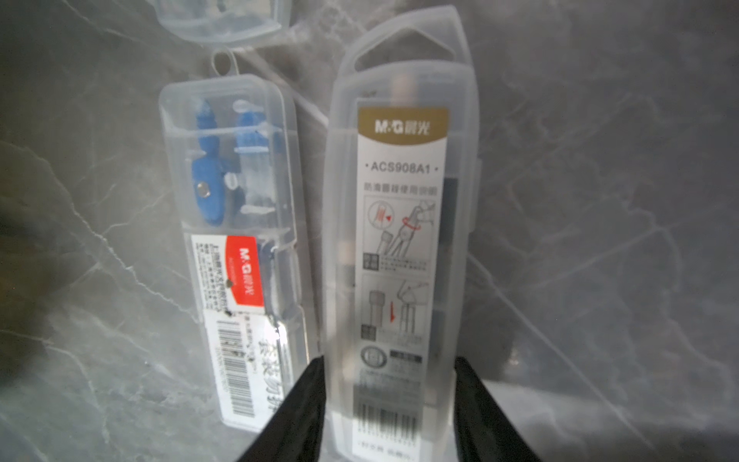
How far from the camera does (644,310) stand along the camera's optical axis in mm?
81

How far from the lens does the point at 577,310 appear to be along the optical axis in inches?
3.35

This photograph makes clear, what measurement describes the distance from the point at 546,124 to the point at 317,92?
0.07m

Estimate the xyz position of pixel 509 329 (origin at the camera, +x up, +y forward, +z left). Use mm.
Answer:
(-34, 91, -46)

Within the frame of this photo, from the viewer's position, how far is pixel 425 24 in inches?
3.08

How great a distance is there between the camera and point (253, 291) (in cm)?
9.2

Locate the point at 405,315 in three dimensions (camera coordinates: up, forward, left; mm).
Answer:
(-25, 77, -8)

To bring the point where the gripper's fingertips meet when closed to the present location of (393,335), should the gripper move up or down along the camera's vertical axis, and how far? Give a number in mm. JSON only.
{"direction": "up", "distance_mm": 19}

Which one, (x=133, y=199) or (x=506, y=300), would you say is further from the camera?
(x=133, y=199)

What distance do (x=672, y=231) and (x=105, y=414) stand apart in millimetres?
280

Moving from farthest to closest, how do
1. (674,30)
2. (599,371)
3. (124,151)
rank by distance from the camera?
(124,151) → (599,371) → (674,30)

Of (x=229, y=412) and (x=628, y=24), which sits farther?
(x=229, y=412)

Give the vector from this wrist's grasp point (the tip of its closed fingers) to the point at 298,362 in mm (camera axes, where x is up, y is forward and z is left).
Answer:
(1, 6, 32)

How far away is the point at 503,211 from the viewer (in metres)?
0.08

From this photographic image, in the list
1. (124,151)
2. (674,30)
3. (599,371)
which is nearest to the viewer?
(674,30)

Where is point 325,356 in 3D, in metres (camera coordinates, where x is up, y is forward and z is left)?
(-0.044, 0.093, 0.019)

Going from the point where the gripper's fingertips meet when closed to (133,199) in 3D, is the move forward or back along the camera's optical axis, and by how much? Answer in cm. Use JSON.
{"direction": "forward", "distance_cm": 2.3}

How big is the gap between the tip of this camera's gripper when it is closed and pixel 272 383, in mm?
42

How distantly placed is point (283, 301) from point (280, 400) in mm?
38

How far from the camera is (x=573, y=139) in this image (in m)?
0.08

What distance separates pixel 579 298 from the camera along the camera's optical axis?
3.32 inches

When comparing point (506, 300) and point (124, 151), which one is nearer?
point (506, 300)

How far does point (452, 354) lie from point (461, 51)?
0.292 feet

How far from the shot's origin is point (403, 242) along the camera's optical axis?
0.07 meters

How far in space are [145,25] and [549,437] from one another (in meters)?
0.21

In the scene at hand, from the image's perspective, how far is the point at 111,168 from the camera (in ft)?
0.38

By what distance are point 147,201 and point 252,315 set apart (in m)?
0.07
